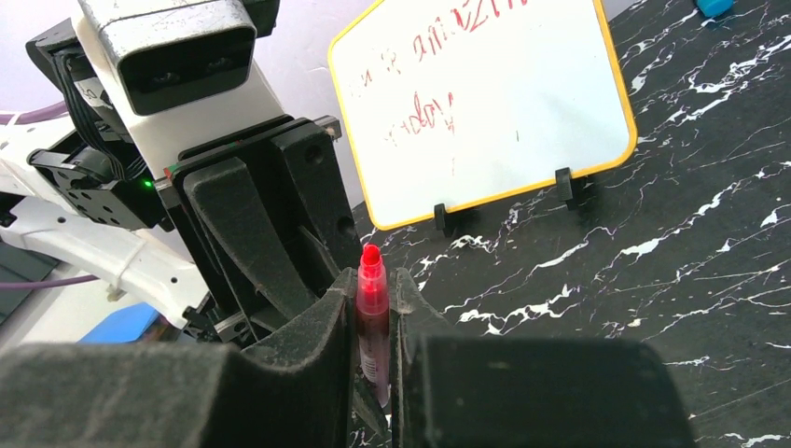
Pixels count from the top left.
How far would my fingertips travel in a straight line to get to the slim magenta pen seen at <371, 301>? Distance is 1.3 in.
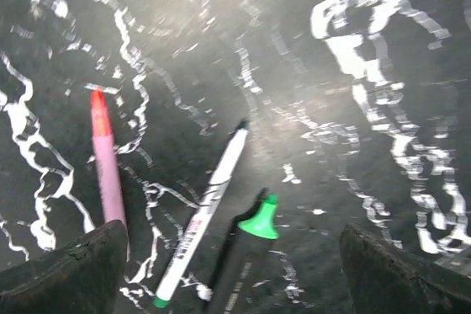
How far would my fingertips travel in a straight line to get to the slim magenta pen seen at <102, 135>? Distance is 4.1 in.
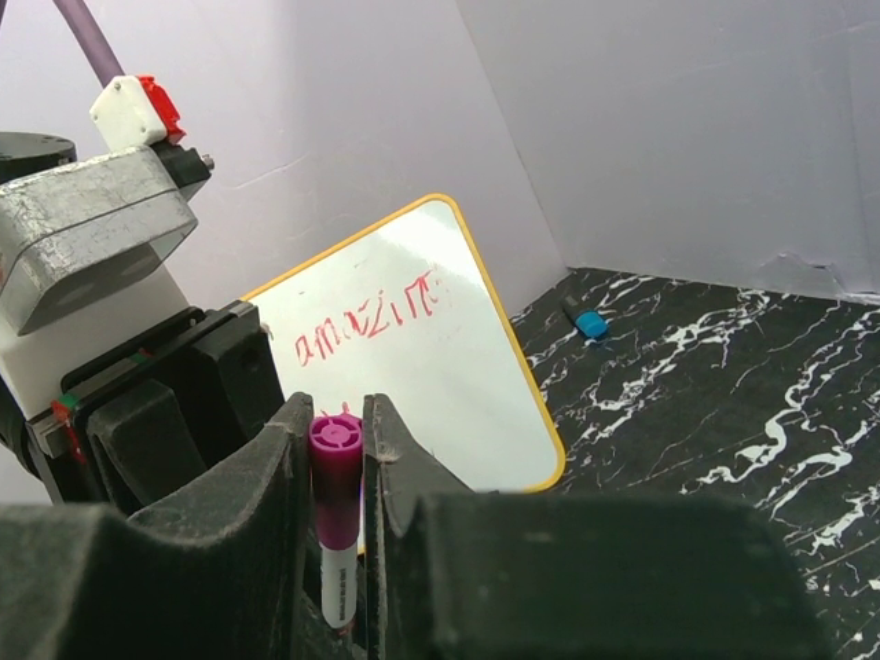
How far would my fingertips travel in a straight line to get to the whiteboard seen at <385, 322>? Distance is 15.8 in.
